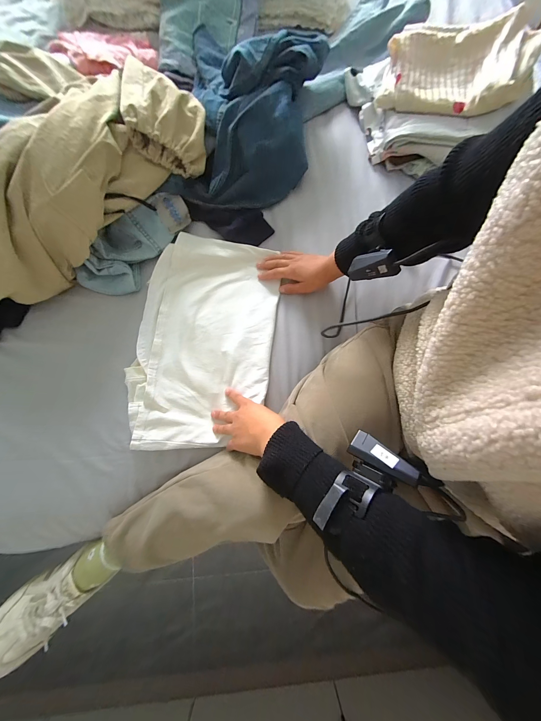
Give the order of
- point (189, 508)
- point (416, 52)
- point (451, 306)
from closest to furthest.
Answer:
point (451, 306), point (189, 508), point (416, 52)

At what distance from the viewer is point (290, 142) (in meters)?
0.530

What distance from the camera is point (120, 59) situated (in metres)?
0.549

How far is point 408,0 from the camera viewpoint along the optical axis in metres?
0.630

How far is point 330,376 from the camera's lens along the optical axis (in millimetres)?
380

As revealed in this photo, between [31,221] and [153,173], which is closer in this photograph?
[31,221]

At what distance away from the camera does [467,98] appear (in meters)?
0.490

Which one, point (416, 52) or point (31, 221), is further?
point (416, 52)

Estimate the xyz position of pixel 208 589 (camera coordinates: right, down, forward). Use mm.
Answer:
(-202, 747, 805)

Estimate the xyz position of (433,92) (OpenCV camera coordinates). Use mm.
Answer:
(330, -545, 502)

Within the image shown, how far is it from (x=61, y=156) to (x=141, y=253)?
0.559 feet

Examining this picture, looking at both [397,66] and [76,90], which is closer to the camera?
[76,90]

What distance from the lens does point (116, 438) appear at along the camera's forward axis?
44.1cm

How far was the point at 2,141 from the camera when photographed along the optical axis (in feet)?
1.181

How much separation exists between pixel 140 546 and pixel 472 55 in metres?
1.071

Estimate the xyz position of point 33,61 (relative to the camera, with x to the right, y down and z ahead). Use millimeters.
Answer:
(-439, -553, 457)

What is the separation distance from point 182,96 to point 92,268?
14.85 inches

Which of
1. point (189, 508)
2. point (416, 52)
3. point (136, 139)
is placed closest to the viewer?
point (189, 508)

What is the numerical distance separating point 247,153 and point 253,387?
466 millimetres

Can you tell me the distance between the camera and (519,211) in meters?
0.130

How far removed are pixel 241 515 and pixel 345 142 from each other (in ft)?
2.631

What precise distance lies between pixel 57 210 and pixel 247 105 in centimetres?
39.5

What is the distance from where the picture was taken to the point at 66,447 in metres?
0.423
